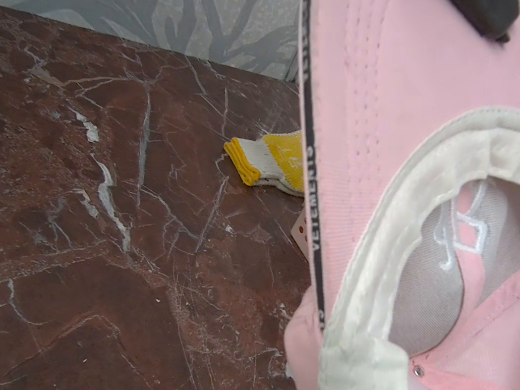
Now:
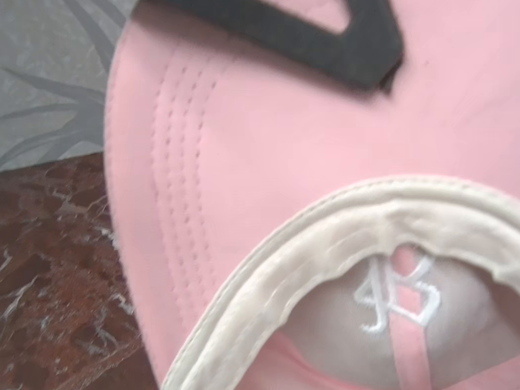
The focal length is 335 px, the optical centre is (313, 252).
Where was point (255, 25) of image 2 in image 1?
moved
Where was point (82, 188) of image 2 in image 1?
[62, 59]
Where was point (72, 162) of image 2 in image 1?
[55, 26]
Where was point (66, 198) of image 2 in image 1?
[40, 62]
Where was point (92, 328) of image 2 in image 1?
[43, 216]
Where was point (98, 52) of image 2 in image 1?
out of view
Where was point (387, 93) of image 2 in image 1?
moved
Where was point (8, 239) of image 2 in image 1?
out of view
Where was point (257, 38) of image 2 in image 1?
moved
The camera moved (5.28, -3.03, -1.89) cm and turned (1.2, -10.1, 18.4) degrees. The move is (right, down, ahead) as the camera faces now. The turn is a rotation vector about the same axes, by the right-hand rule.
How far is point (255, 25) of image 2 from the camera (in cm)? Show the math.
In image 1: it moved, so can't triangulate
Depth ~ 8.6 cm
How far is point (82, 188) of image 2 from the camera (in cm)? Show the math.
In image 1: (62, 59)
Lens distortion: small, but non-square pixels can throw off triangulation
Depth ~ 50.8 cm
